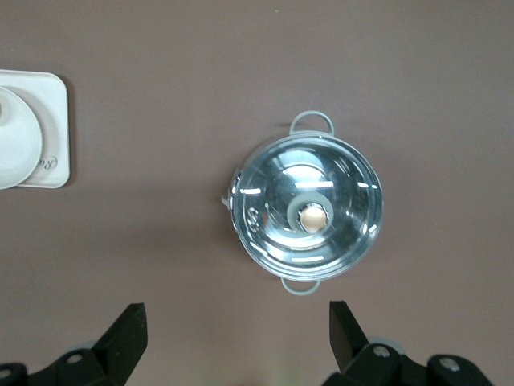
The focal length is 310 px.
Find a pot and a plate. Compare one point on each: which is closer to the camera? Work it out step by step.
Pot: pixel (303, 200), depth: about 45.7 cm
Plate: pixel (20, 130), depth: about 60.3 cm
Compare the depths: 45.7 < 60.3
Closer to the camera: pot
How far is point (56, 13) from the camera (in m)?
0.571
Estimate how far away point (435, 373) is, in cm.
9.2
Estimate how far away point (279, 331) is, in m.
0.671
